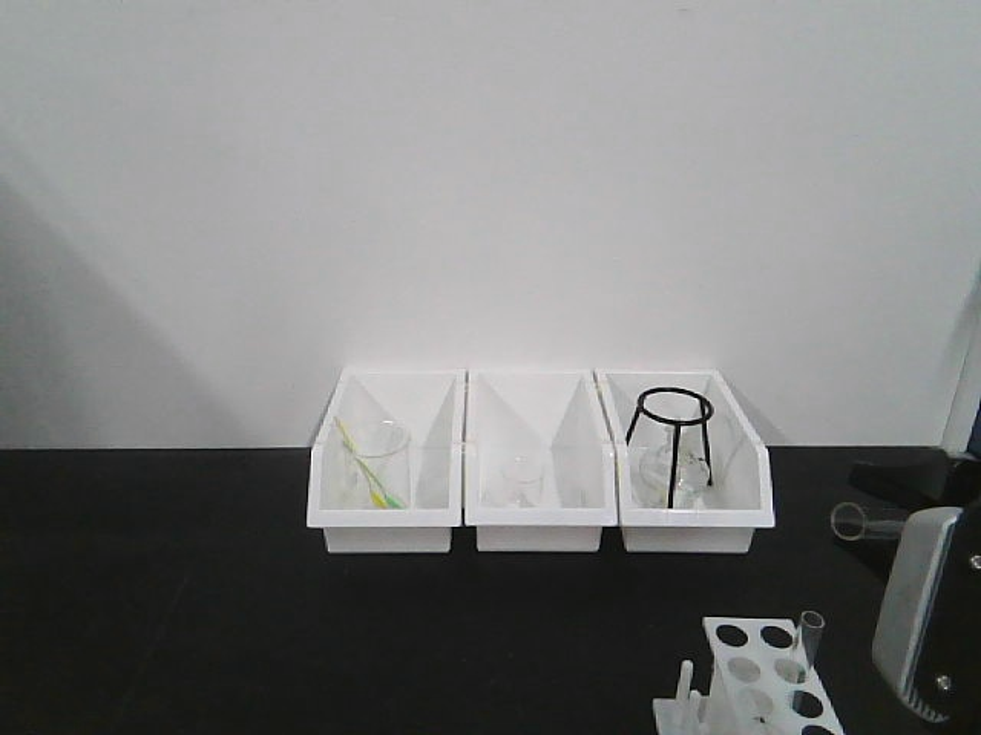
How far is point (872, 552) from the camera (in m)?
0.389
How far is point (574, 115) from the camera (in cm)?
82.3
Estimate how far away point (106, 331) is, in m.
0.923
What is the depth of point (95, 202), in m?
0.857
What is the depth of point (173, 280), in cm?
90.0
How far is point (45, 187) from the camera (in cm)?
84.3
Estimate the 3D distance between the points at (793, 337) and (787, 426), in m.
0.126
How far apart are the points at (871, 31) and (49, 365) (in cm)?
101.8
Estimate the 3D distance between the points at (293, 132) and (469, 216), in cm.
21.4
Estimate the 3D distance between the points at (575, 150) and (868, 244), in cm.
36.4
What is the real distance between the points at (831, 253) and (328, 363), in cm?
61.9
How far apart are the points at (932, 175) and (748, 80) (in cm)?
24.3
